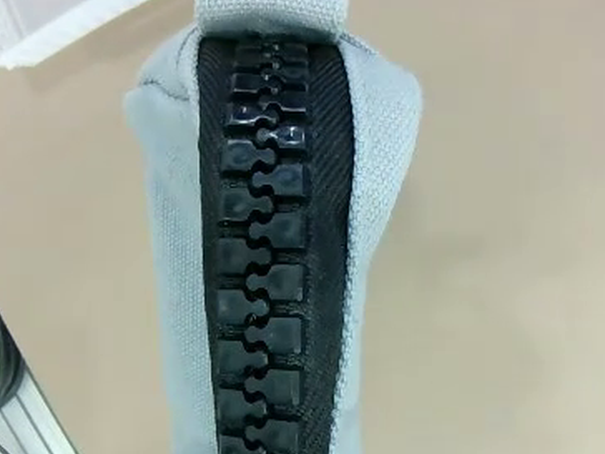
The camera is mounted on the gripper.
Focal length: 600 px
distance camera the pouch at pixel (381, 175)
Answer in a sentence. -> The pouch at pixel (381, 175) is at a depth of 10.9 centimeters.
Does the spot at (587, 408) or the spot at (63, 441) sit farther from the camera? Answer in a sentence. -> Between the spot at (587, 408) and the spot at (63, 441), the object deeper in the scene is the spot at (63, 441).
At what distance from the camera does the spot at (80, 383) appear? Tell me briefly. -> The spot at (80, 383) sits 43.8 centimeters from the camera.
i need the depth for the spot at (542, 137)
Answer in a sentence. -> From the viewpoint of this photo, the spot at (542, 137) is 40.8 centimeters away.
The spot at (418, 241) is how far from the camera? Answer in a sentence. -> Along the camera's viewing axis, the spot at (418, 241) is 42.0 centimeters out.
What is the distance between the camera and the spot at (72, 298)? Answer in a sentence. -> The camera is separated from the spot at (72, 298) by 42.9 centimeters.
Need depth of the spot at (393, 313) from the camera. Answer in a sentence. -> Measured from the camera, the spot at (393, 313) is 42.7 centimeters away.
